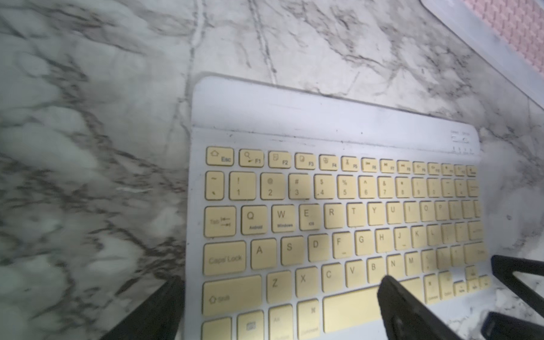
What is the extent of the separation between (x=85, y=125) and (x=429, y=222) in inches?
8.25

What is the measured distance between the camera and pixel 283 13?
0.127 metres

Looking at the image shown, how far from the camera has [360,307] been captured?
0.382 ft

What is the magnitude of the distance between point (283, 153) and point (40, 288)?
0.112 metres

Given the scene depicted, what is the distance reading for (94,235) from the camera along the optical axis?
0.085m

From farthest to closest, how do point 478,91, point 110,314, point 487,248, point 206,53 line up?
point 478,91
point 487,248
point 206,53
point 110,314

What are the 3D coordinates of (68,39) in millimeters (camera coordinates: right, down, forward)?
(-87, -52, 90)

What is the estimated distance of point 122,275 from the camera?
86mm

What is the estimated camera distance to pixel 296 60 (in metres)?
0.126

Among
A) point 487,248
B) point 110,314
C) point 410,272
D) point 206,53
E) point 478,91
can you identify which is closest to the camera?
point 110,314

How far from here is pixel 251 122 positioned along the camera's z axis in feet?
0.366

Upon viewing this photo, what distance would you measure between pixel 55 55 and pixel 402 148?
19.7cm

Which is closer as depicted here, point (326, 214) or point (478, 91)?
point (326, 214)

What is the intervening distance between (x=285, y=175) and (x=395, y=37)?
0.144m

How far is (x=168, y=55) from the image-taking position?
102 mm

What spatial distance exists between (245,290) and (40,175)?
0.312ft

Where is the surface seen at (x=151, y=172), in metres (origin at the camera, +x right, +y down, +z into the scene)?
(-0.055, 0.001, 0.094)

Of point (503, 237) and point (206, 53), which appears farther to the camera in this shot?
point (503, 237)

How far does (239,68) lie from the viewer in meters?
0.113

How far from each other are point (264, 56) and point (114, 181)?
0.319 feet

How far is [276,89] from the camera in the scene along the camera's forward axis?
4.71 inches

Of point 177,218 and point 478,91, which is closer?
point 177,218

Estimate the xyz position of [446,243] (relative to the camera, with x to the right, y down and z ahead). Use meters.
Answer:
(0.132, 0.052, 0.147)
